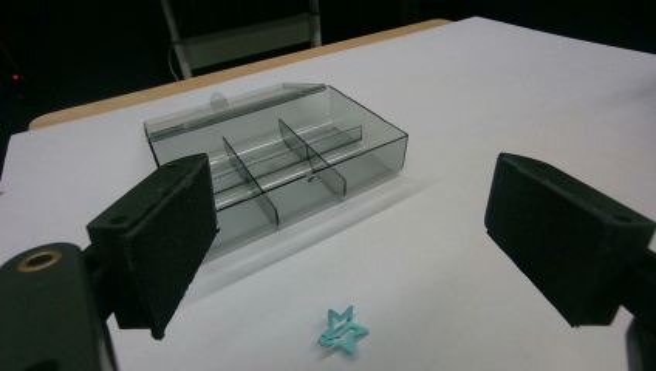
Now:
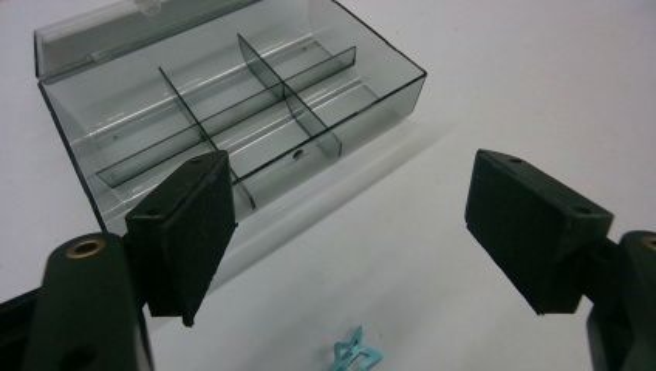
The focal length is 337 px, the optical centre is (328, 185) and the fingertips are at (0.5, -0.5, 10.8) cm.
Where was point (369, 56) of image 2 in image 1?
[370, 130]
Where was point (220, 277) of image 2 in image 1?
[238, 275]
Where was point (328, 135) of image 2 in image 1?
[331, 171]
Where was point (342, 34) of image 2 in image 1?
[353, 120]
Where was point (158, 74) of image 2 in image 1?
[222, 141]
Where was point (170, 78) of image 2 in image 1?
[230, 143]
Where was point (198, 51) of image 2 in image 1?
[251, 129]
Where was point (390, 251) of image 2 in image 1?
[382, 260]
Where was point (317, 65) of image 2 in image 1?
[332, 136]
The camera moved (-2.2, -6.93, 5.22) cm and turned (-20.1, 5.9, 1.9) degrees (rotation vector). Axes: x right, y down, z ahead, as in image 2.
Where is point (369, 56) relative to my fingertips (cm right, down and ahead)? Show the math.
Match in image 1: (370, 130)
Lens distortion: small
Without the rotation = (370, 130) rotated by (20.1, -5.9, -1.9) degrees = (334, -5)
Parallax in y = -5 - 56 = -61 px
Pixels from centre = -5 - 185 = -190 px
Depth = (focal length * move down - pixels from centre * move ahead) / parallax = (337 * (-6.93) - (-190) * 5.22) / (-61) = (-2335.41 - (-991.8)) / (-61) = -1343.61 / (-61) = 22.0 cm
Right of the camera = (x - centre x) * depth / focal length = (369 - 328) * 22.0 / 337 = 2.7 cm
Down from the camera = (y - centre y) * depth / focal length = (56 - 185) * 22.0 / 337 = -8.4 cm
Offset = (right, down, depth) - fingertips = (2.7, -8.4, 22.0) - (0.5, -0.5, 10.8) = (2.2, -7.9, 11.2) cm
If I closed now, would that point be between the fingertips? no
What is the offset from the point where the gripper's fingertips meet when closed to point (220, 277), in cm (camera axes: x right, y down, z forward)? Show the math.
Match in image 1: (238, 275)
Lens distortion: small
Without the rotation = (238, 275) rotated by (20.1, -5.9, -1.9) degrees = (204, 159)
Parallax in y = 159 - 277 = -118 px
Pixels from centre = 159 - 185 = -26 px
Depth = (focal length * move down - pixels from centre * move ahead) / parallax = (337 * (-6.93) - (-26) * 5.22) / (-118) = (-2335.41 - (-135.72)) / (-118) = -2199.69 / (-118) = 18.6 cm
Right of the camera = (x - centre x) * depth / focal length = (220 - 328) * 18.6 / 337 = -6.0 cm
Down from the camera = (y - centre y) * depth / focal length = (277 - 185) * 18.6 / 337 = 5.1 cm
Offset = (right, down, depth) - fingertips = (-6.0, 5.1, 18.6) - (0.5, -0.5, 10.8) = (-6.5, 5.6, 7.8) cm
If I closed now, would that point be between the fingertips? no
